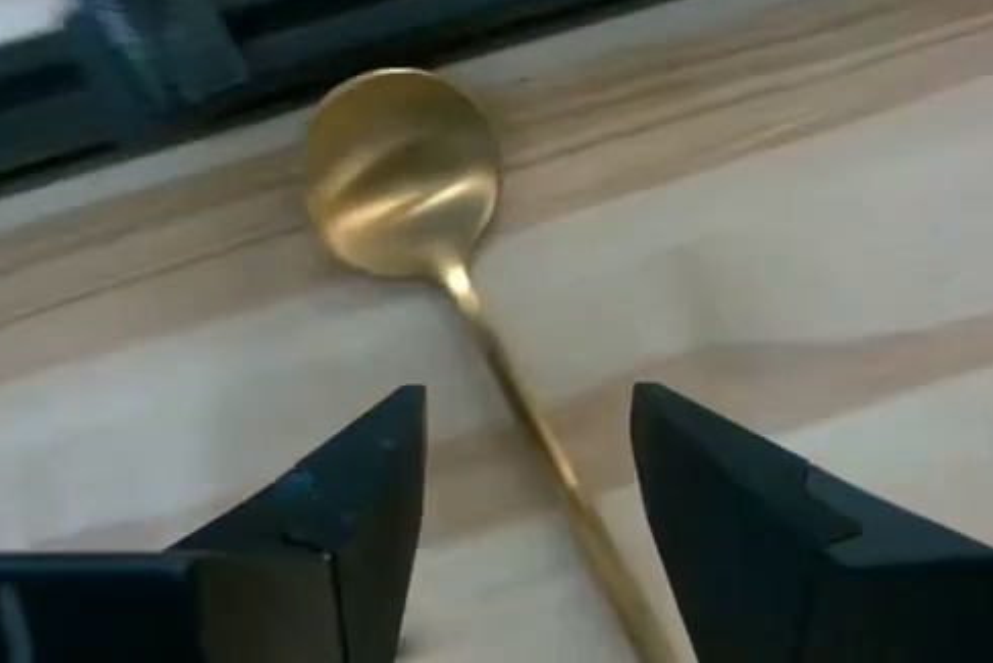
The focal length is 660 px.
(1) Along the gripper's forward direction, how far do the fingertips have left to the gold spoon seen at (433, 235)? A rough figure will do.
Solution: Around 47 mm.
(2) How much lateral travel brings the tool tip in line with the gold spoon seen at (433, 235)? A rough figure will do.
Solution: Left 20 mm.
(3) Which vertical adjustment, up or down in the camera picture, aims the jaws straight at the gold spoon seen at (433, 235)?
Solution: Up.
